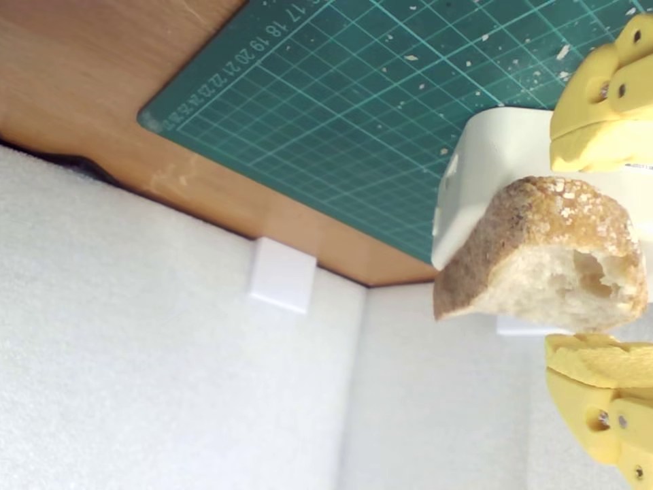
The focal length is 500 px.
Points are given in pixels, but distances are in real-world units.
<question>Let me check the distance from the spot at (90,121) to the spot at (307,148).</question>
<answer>roughly 164 mm</answer>
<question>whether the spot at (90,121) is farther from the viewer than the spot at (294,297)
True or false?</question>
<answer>false</answer>
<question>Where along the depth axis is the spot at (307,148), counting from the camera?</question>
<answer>roughly 340 mm</answer>
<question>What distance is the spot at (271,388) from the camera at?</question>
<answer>roughly 526 mm</answer>
